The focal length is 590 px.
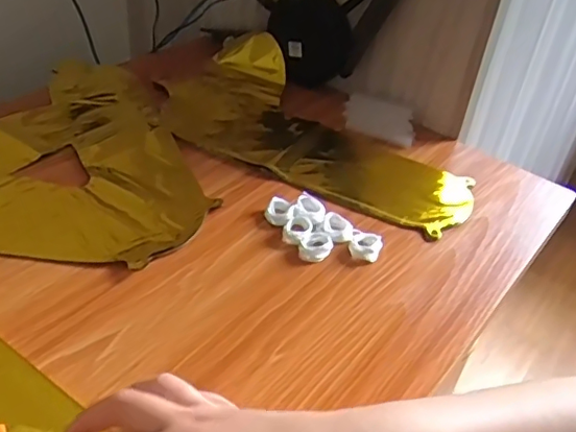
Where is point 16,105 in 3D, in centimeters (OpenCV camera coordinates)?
(-30.4, -12.3, 66.0)

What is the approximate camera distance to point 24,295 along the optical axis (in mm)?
443

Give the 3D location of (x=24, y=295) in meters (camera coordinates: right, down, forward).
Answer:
(-0.198, 0.060, 0.443)

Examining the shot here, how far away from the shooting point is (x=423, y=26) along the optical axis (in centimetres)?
66.1

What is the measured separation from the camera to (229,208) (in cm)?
54.4

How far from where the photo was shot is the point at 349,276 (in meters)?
0.495

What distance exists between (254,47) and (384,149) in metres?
0.239

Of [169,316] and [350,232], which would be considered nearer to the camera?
[169,316]

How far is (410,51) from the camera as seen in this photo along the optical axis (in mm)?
682

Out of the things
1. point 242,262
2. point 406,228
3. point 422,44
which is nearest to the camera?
point 242,262

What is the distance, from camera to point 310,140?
0.678m

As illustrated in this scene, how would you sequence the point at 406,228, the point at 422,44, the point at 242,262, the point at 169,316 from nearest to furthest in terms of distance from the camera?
the point at 169,316 → the point at 242,262 → the point at 406,228 → the point at 422,44

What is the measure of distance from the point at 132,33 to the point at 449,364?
2.587 feet

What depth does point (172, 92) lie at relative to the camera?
71.1cm

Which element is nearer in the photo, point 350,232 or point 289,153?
point 350,232

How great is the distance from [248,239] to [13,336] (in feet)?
0.657

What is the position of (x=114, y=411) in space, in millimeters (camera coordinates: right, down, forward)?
(-95, 107, 322)

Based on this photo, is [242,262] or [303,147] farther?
[303,147]

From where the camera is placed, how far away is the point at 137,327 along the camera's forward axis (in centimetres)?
42.9

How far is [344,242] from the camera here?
0.522 metres

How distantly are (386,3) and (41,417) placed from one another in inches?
21.18

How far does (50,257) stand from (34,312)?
64mm

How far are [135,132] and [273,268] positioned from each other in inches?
9.62
